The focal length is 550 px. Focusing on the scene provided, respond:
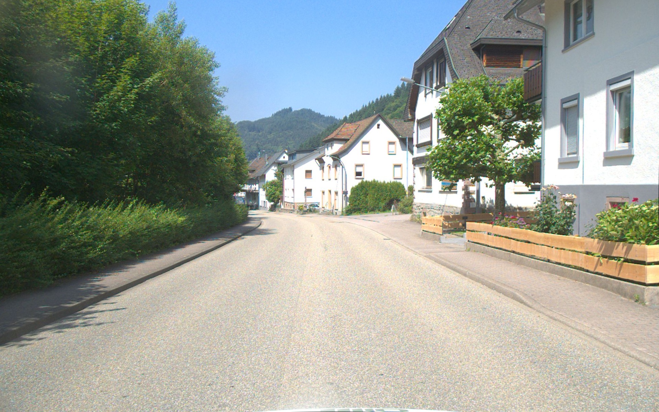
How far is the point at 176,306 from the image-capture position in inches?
343

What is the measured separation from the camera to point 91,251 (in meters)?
12.2

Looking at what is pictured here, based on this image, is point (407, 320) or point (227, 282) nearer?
point (407, 320)

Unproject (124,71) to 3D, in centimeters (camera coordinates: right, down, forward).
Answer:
(-825, -490, 2175)

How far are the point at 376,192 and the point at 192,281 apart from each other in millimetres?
52506

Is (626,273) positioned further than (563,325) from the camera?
Yes

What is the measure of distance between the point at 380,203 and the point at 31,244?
54792 millimetres

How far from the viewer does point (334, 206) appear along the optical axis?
70.6 m

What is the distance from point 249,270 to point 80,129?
8.25m

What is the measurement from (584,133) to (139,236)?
12.7m

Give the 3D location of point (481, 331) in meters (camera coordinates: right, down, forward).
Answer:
(1.81, 1.52, 6.87)

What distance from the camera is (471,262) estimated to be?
45.4 feet

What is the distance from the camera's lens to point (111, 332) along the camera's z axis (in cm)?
709

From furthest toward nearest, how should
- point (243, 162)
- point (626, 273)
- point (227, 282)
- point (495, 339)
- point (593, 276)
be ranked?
point (243, 162)
point (227, 282)
point (593, 276)
point (626, 273)
point (495, 339)

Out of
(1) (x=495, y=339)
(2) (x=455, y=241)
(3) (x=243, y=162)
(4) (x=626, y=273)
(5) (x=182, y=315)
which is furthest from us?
(3) (x=243, y=162)

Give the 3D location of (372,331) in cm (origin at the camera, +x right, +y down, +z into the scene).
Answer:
(46, 151, 682)

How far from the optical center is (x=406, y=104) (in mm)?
36812

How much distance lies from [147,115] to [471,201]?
1549cm

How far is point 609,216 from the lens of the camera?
30.7 feet

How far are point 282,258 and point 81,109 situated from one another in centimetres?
1096

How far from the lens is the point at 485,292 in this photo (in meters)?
9.97

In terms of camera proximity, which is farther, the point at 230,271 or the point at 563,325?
the point at 230,271

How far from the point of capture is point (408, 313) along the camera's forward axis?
25.9ft
